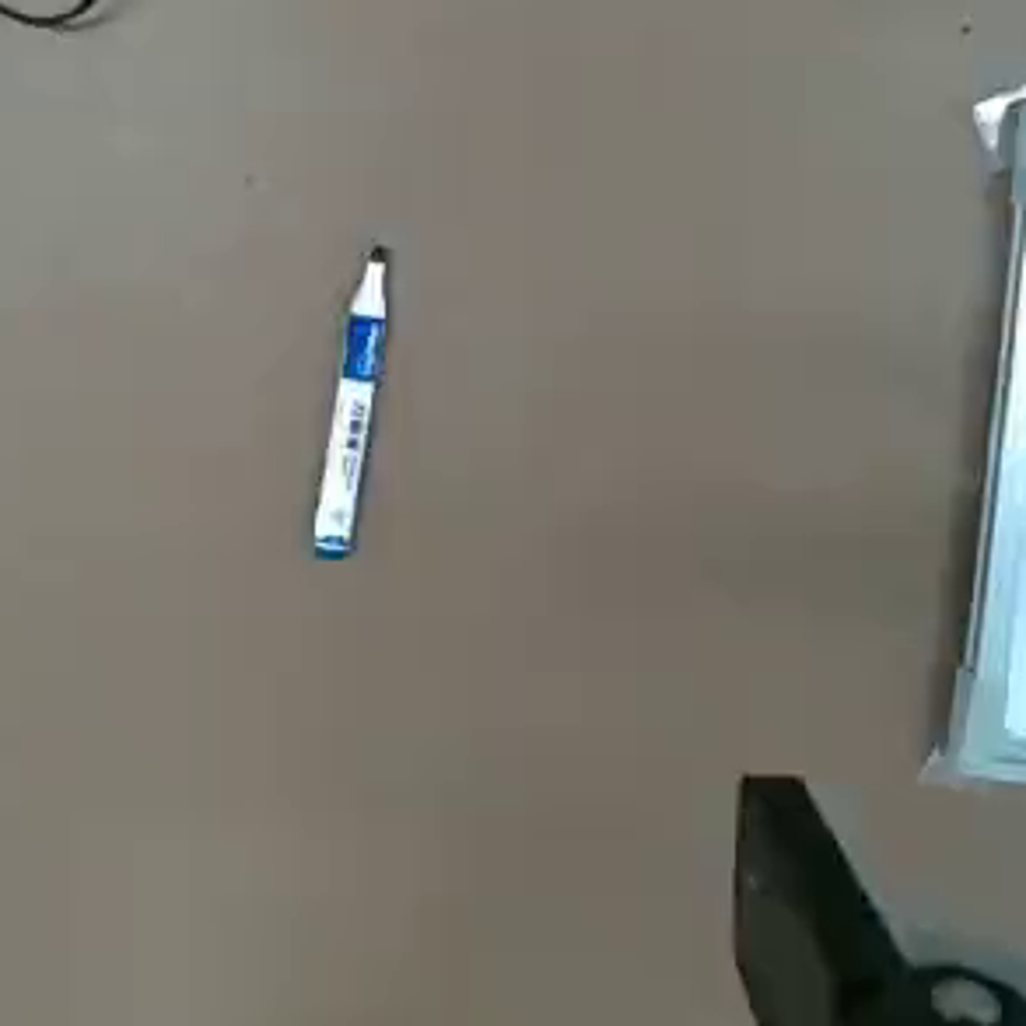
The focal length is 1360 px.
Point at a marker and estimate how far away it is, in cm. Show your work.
Pixel: (369, 309)
Endpoints: (329, 558), (379, 247)
Apparent size = sqrt((379 - 329)^2 + (558 - 247)^2) = 315 px
Actual size ≈ 13.6 cm
Distance = focal length * actual size / apparent size = 1360 * 13.6 / 315 = 58.7 cm
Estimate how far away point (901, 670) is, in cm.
60.0
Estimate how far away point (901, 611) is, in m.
0.60
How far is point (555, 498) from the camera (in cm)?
59.8
